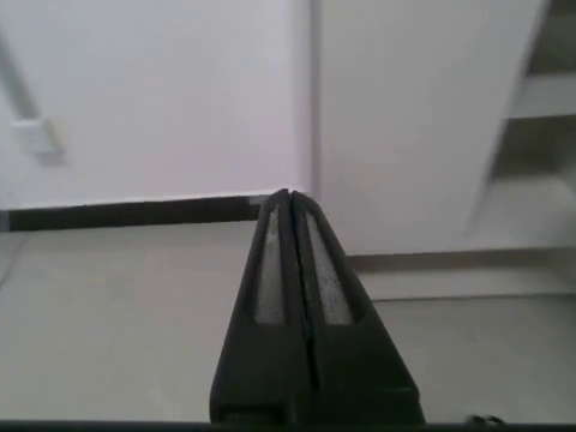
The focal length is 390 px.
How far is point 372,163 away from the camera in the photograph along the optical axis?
613mm

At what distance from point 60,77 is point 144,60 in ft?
0.627

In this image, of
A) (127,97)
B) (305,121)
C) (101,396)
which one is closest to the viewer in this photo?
(305,121)

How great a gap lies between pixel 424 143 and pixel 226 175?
0.505 m

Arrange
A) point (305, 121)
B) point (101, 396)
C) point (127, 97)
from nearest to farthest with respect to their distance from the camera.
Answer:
point (305, 121) < point (101, 396) < point (127, 97)

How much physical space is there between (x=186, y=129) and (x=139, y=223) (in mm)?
306

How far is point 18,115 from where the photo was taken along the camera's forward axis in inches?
32.32

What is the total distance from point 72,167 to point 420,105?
31.70 inches

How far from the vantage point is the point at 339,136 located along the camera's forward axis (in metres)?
0.578

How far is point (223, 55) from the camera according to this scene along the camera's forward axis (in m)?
0.786

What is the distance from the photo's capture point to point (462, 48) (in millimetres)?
514

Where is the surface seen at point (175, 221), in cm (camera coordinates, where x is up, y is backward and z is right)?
(-1.4, -101.0, -29.9)

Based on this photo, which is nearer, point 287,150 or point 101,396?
point 101,396

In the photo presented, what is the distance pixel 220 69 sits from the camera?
800 mm

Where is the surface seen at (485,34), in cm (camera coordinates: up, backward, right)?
(22.7, -50.5, 24.5)

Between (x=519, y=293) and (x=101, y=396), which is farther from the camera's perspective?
(x=519, y=293)

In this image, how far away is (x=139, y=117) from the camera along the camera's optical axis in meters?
0.854

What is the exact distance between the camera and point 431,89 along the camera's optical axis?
0.545m

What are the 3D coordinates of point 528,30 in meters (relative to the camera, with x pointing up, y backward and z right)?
(0.230, -0.504, 0.296)

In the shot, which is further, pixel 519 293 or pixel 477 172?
pixel 519 293

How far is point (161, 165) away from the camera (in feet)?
3.050

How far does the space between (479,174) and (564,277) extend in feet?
1.316

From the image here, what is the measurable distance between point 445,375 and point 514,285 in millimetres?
263
